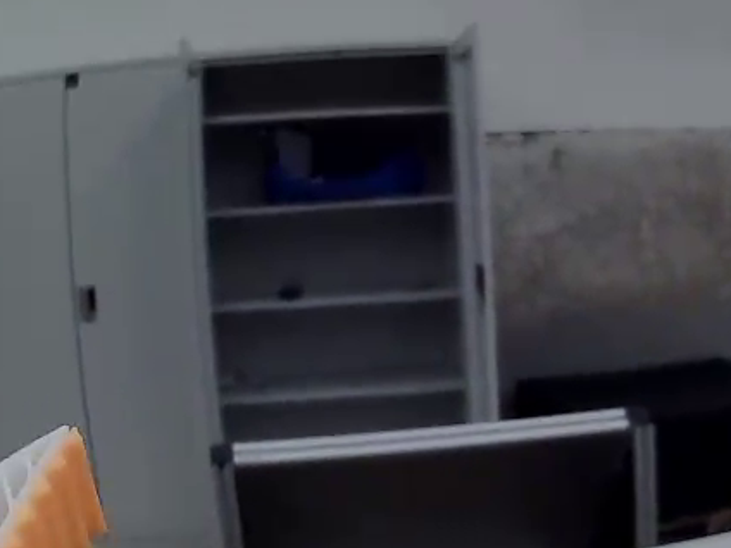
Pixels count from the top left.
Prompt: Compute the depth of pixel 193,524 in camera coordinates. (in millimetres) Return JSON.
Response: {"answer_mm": 3475}

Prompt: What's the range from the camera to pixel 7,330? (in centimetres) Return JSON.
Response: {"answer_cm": 341}

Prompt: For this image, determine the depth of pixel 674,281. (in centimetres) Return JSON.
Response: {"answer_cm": 407}

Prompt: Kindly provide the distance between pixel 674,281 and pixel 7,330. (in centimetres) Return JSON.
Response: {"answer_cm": 286}

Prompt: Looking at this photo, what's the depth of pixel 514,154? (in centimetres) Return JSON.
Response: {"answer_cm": 399}

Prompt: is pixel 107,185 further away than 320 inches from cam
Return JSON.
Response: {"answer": false}

